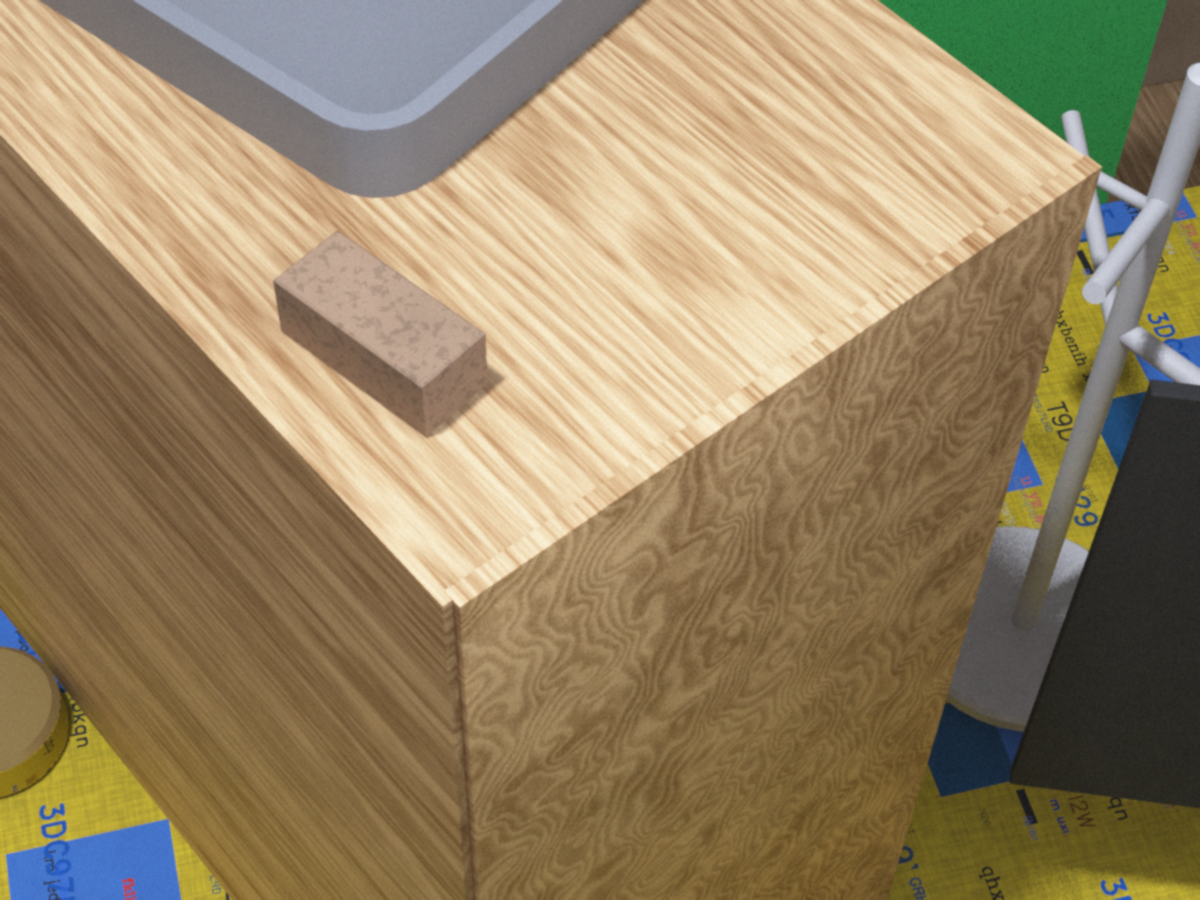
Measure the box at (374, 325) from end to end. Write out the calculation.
Physical span ≈ 6.8 cm
Edges: (292, 266), (471, 396)
Span in the image = √((471 − 292)² + (396 − 266)²) = 221 px
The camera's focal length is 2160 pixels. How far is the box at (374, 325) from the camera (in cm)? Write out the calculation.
Distance from the camera = focal length × physical span ÷ span in the image = 2160 × 6.8 ÷ 221 = 66.5 cm
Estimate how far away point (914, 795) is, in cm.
109.8
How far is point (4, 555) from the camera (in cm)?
119.3
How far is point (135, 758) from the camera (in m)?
1.207
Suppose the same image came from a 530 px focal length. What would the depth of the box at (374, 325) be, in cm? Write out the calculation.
Distance from the camera = focal length × physical span ÷ span in the image = 530 × 6.8 ÷ 221 = 16.3 cm
